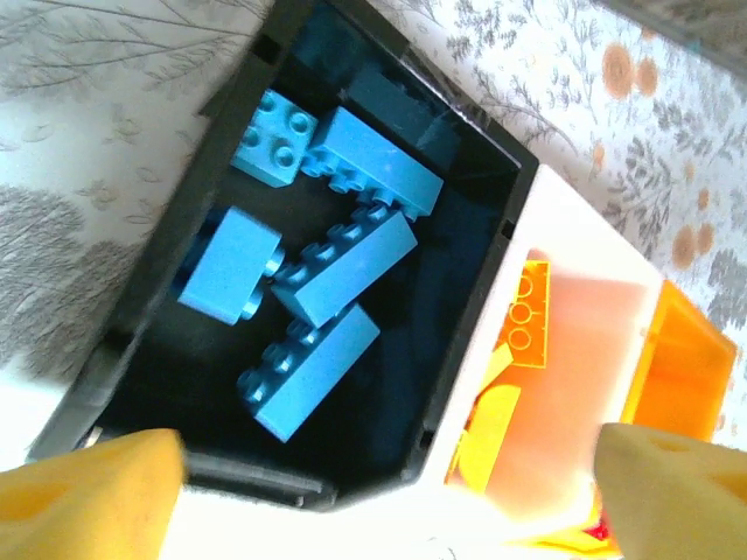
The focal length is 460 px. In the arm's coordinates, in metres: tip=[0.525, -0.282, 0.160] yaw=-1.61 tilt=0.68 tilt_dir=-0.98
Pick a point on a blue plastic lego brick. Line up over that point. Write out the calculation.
Blue plastic lego brick: pixel (301, 368)
Where the gripper would land: (222, 342)
Gap right in the image: about 0.024 m
Gap up in the image: about -0.009 m
Image right, in the arm's axes = (cos(yaw), sin(yaw)) = (cos(-1.61), sin(-1.61)) = (-0.039, -0.999)
Image up, in the arm's axes = (-sin(yaw), cos(yaw)) = (0.999, -0.039)
Move = gap right * image right + gap up * image up = 0.024 * (-0.039, -0.999) + (-0.009) * (0.999, -0.039) = (-0.010, -0.024) m
Target = tip + move = (0.525, -0.282) + (-0.010, -0.024) = (0.515, -0.306) m
Length of the move = sqrt((-0.010)^2 + (-0.024)^2) = 0.026 m
Lined up before moving (within 0.02 m)? 0.026 >= 0.02, so no
